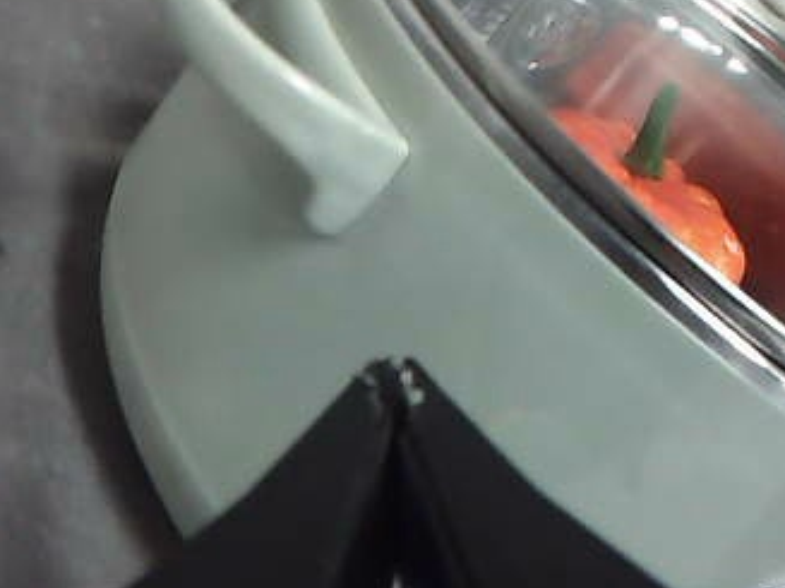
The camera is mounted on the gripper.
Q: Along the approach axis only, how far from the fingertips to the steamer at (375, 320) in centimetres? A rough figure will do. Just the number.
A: 7
